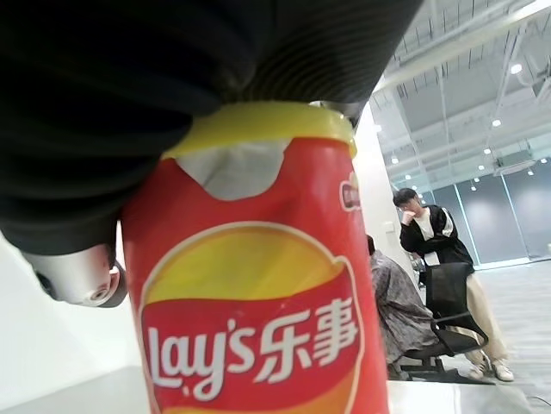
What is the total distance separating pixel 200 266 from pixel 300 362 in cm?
3.8

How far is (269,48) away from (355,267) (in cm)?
6.3

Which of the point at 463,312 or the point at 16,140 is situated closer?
the point at 16,140

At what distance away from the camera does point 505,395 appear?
0.380 m

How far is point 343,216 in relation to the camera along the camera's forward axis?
8.3cm

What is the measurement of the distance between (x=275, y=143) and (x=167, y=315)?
0.057 metres

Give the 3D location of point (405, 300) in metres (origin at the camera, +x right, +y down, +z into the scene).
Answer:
(0.876, 0.483, 1.647)

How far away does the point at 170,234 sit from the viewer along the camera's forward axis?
0.272ft

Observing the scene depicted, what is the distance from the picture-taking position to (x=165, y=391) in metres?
0.074

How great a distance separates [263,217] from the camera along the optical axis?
7.0 centimetres

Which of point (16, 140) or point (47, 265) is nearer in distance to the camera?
point (16, 140)

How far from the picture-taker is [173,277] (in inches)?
3.24

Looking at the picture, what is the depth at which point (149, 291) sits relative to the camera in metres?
0.085

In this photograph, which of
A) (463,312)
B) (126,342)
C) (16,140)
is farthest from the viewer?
(463,312)

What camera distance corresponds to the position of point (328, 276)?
0.262 feet

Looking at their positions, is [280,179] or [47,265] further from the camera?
[47,265]

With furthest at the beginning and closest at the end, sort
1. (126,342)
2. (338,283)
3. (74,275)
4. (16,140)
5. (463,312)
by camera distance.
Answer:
(463,312) → (126,342) → (74,275) → (338,283) → (16,140)

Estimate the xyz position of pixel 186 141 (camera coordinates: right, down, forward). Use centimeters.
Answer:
(-2.0, -2.2, 7.4)

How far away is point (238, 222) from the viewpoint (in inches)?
2.80

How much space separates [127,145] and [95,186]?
0.74 inches

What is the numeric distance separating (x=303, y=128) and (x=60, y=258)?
0.091 metres

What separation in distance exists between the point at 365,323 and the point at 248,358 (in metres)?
0.036

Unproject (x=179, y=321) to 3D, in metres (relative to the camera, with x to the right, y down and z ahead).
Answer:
(-0.023, 0.029, 0.078)
